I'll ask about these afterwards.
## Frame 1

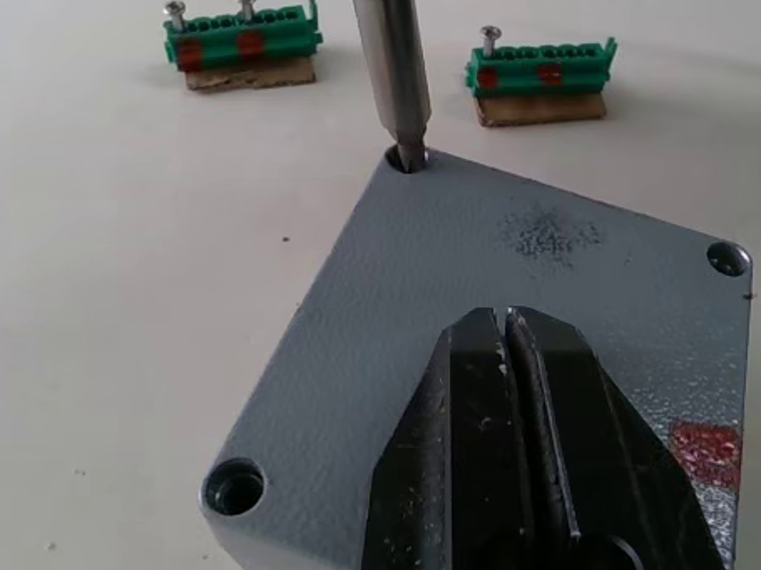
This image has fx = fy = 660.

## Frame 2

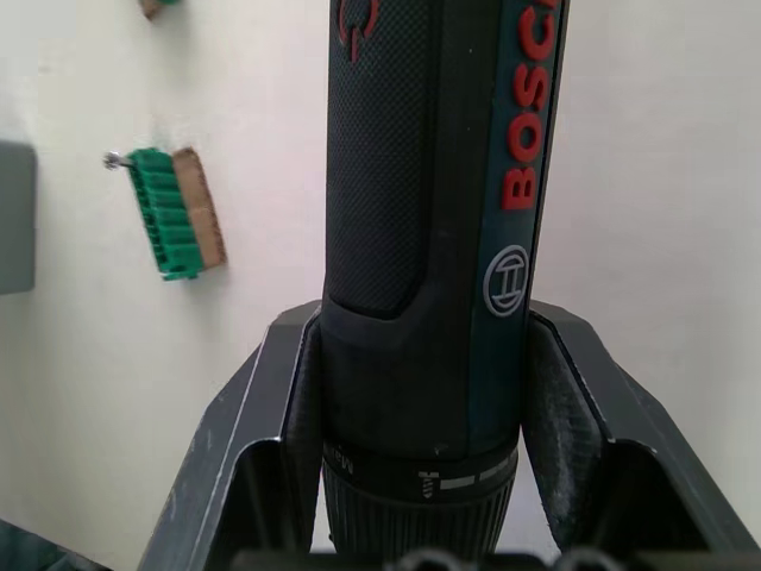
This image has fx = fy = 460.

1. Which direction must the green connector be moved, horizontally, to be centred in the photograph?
right
